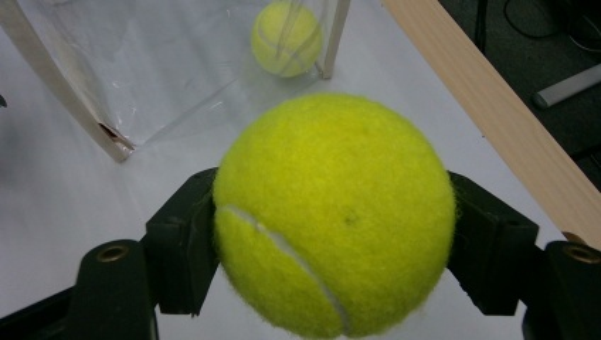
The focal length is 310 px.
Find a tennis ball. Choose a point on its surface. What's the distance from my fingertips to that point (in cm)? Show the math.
Where the fingertips would meet: pixel (324, 187), depth ~ 11.2 cm
Tennis ball: pixel (332, 189), depth ~ 6.6 cm
Forward = object depth - fingertip depth = 6.6 - 11.2 = -4.6 cm
Right of the fingertips ~ -0.2 cm
Down from the fingertips ~ -0.2 cm
Straight-line distance = sqrt(forward**2 + right**2 + down**2) = sqrt((-4.6)**2 + (-0.2)**2 + (-0.2)**2) = 4.6 cm
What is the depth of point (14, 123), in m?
0.28
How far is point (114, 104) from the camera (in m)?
0.30
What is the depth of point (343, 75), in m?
0.34
